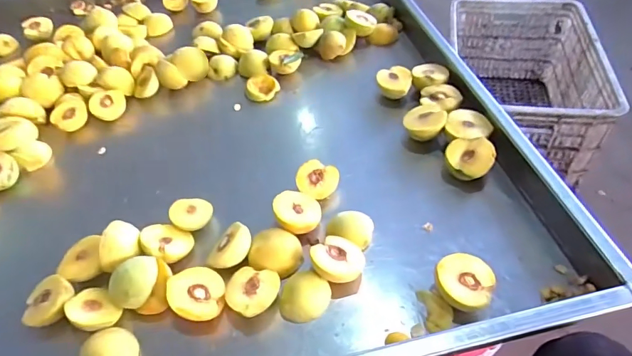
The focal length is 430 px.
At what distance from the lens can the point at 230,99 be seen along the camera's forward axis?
2.665 feet

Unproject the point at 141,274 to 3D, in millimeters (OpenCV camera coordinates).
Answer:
(-208, 115, 509)

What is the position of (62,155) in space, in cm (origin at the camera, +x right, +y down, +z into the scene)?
(-44.6, -3.9, 75.1)

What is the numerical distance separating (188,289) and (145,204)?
0.668 ft

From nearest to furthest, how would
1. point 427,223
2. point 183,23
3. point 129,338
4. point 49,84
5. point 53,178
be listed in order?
point 129,338, point 427,223, point 53,178, point 49,84, point 183,23

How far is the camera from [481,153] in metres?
0.607

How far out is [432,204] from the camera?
610mm

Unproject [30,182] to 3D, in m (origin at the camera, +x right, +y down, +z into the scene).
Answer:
(-0.474, 0.008, 0.709)

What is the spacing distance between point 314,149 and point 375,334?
1.049 feet

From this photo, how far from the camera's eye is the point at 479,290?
0.477m

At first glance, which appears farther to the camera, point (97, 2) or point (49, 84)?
point (97, 2)

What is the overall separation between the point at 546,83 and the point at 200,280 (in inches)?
51.84

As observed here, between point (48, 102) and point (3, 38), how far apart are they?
359mm

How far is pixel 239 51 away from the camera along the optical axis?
0.870 m

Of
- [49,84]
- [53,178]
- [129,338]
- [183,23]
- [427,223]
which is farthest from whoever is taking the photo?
[183,23]

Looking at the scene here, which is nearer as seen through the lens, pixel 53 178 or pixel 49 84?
pixel 53 178

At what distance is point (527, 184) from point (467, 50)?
0.916 m

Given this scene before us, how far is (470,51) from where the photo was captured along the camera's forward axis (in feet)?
4.574

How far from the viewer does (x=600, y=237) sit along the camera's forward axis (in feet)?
1.600

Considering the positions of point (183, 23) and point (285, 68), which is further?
point (183, 23)

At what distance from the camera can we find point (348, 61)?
88.4 centimetres

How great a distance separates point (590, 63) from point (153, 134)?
1.055 meters

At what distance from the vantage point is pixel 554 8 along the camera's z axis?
1.255 m
